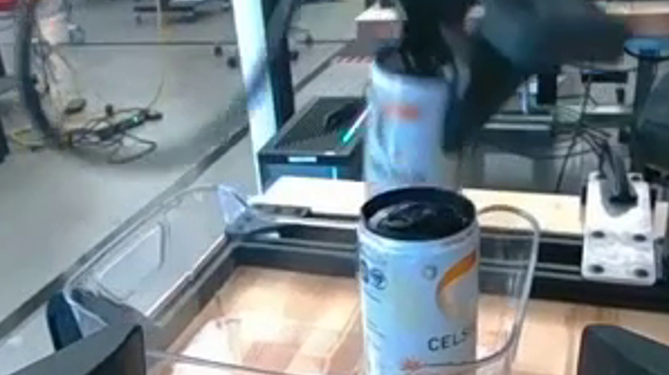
So which is further, point x=488, y=284 or point x=99, y=95?
Point x=99, y=95
Is point x=46, y=254 less than 5 meters out from the lens? Write 1 for yes and 0 for no.
1
How long would a straight line from point x=99, y=95 to point x=48, y=169 be? Roughly is fine.
0.9 meters
Now determine: point x=495, y=171 or point x=70, y=111, which is farther from the camera?
Point x=70, y=111
How far off is point x=48, y=169 from whoever took this picture? Roughly is fine.
3.4 meters
How far would I have to move to get from point x=46, y=254 to point x=620, y=221 in a straight line? Roughly is fine.
2.4 meters
how far between point x=495, y=171 and point x=70, y=111
Roughly is fine.
2.5 meters
Can you tell how far point x=620, y=221 is from the camera? Roughly is fine.
0.6 meters
